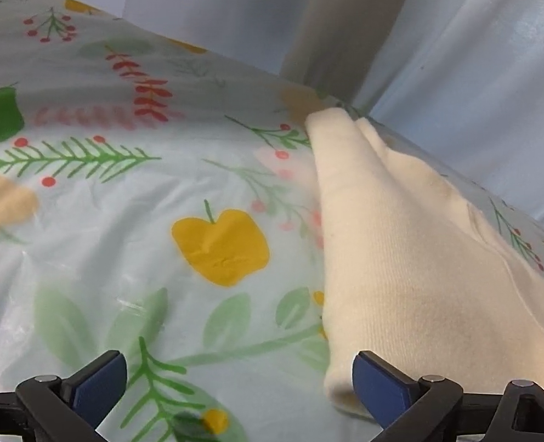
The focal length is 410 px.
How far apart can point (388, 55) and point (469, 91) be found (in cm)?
11.5

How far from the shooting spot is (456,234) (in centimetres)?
30.6

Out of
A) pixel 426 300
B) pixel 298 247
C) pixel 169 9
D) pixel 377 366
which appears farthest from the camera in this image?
pixel 169 9

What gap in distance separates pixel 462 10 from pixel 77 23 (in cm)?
44.5

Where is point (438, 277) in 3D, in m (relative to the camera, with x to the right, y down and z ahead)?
(0.100, 0.032, 0.232)

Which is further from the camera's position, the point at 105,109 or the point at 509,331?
the point at 105,109

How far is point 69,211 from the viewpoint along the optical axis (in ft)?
0.76

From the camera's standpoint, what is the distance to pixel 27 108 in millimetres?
285

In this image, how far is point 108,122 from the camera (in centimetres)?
30.7

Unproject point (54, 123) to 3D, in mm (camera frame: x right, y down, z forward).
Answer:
(-168, -80, 283)

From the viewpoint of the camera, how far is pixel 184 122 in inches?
13.44

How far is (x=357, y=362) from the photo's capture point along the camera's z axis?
5.32 inches

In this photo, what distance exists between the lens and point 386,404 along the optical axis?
0.373 feet

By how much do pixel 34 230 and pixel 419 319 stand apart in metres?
0.22

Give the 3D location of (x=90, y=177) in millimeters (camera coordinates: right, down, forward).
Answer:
(-122, -31, 259)

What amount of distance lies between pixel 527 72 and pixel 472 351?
1.331ft

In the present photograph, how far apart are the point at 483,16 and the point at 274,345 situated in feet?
1.43

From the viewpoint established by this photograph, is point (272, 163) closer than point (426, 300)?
No

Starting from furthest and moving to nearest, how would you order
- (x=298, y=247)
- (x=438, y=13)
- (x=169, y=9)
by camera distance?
(x=169, y=9)
(x=438, y=13)
(x=298, y=247)

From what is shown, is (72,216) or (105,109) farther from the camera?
(105,109)

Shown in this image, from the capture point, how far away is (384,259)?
0.23 m

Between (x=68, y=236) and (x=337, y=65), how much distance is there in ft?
1.27

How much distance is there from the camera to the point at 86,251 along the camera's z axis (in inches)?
8.58
